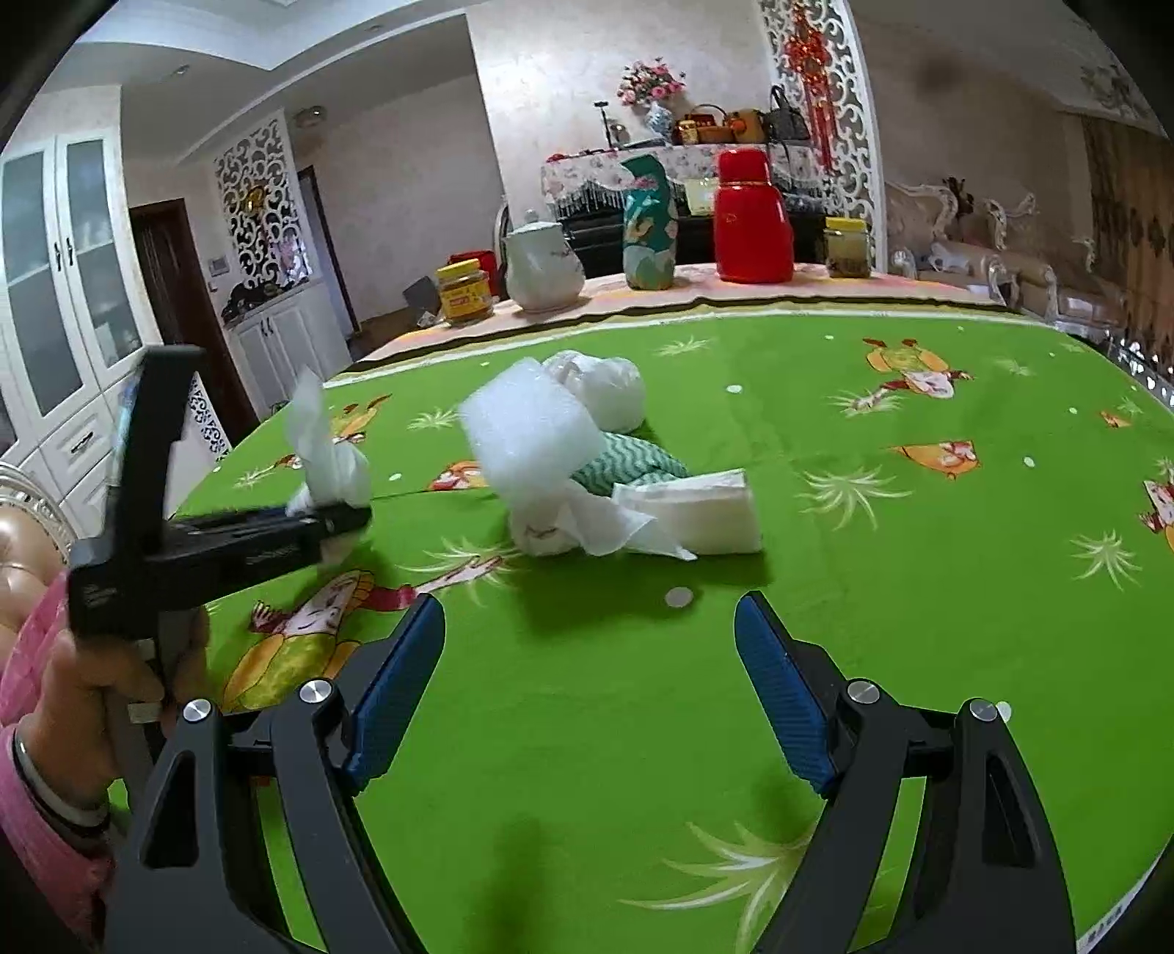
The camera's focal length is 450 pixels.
The real width of the foam block at (527, 432) is roughly 51 millimeters.
The green cloth at (588, 740) and the foam block at (527, 432) differ in depth, and the closer of them is the green cloth.
The straight-line distance between the green cloth at (588, 740) and the foam block at (527, 432) is 127 millimeters.
